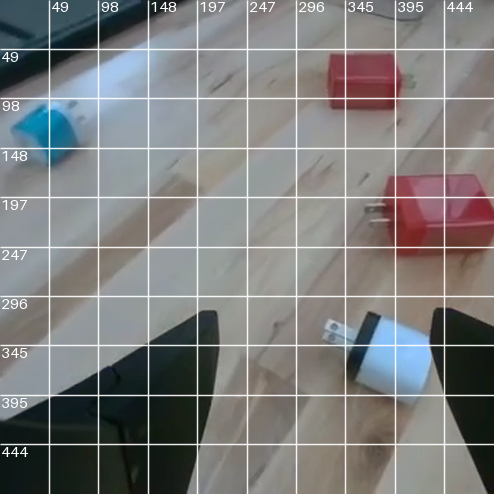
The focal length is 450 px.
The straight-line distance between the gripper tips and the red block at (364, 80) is 0.295 meters.
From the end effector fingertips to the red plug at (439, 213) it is 0.172 meters.
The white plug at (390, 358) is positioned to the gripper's right.
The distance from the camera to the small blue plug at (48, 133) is 0.304 meters.
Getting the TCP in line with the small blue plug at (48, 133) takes 0.178 meters to the left and 0.028 meters up.
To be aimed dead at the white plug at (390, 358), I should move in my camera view down.
